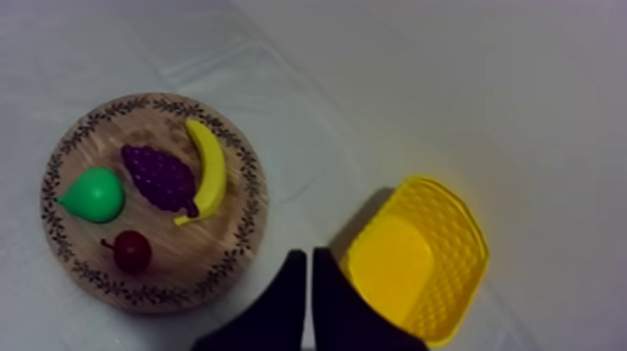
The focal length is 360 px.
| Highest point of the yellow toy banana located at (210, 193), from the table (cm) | 3.9 |
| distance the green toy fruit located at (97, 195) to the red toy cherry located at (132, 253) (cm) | 7.8 |
